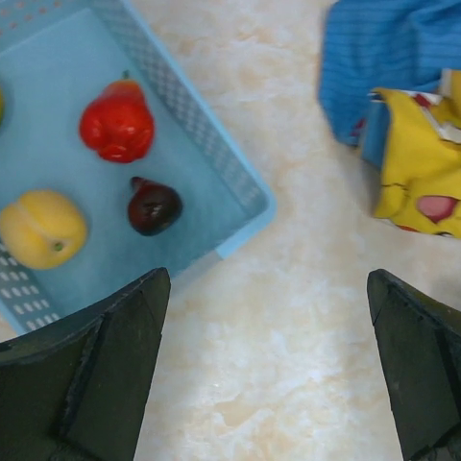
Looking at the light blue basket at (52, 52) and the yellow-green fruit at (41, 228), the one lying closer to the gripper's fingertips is the yellow-green fruit.
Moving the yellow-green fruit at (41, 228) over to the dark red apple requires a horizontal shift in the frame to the right.
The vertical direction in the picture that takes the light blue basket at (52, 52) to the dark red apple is down.
